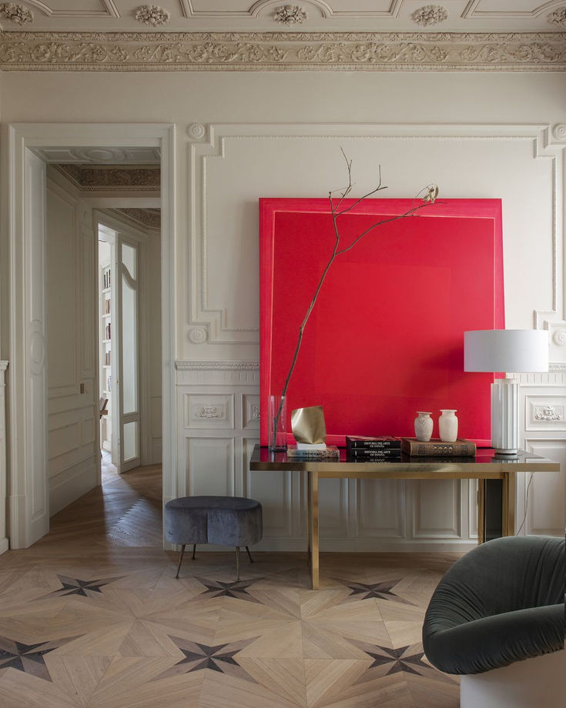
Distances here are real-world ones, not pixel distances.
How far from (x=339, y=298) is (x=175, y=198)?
1246 millimetres

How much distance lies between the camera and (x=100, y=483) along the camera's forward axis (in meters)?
6.03

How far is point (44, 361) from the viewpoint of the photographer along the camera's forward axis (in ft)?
14.1

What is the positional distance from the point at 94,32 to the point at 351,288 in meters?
2.34

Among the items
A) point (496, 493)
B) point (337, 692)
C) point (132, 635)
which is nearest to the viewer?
point (337, 692)

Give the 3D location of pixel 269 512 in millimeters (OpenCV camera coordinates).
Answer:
(-90, 1032, 3924)

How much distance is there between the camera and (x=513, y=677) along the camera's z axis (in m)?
1.75

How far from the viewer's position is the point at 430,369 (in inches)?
151

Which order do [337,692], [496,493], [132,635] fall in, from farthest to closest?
[496,493] > [132,635] > [337,692]

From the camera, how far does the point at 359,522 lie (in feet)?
12.9

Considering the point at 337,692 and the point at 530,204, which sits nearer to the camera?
the point at 337,692

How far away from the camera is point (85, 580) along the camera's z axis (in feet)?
11.1

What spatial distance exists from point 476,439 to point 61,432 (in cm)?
342

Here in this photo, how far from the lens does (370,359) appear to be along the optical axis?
3840 mm

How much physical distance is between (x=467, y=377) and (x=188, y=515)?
1.92 metres

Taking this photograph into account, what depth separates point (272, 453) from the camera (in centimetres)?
344

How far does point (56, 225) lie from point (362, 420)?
10.3 ft

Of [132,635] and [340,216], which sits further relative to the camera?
[340,216]

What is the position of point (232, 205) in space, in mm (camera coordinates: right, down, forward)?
(-326, -970, 3918)

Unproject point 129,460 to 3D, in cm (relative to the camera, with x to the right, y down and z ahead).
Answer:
(-175, 122, 686)

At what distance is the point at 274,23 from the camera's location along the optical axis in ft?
12.5

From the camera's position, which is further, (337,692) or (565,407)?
(565,407)

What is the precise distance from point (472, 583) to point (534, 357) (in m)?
1.58
